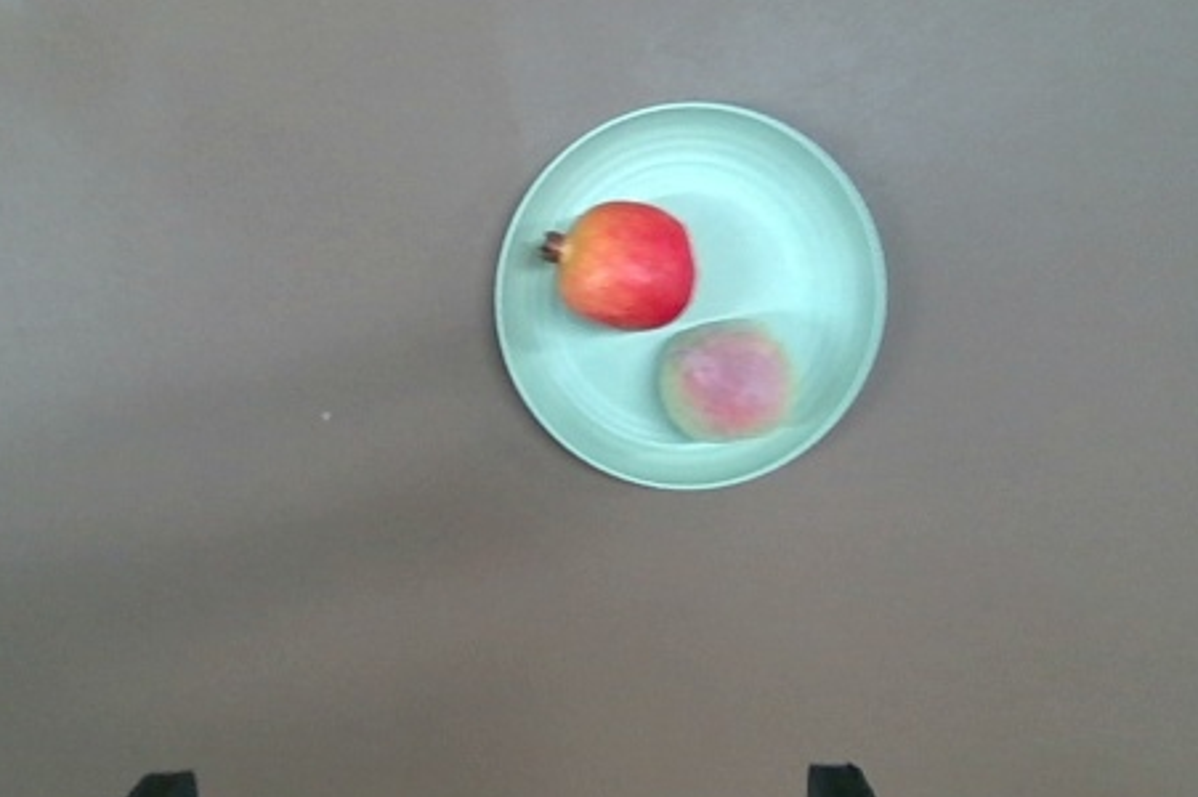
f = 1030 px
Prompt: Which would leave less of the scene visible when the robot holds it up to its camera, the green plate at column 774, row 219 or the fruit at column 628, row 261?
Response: The green plate

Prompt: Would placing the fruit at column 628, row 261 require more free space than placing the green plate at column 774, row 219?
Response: No

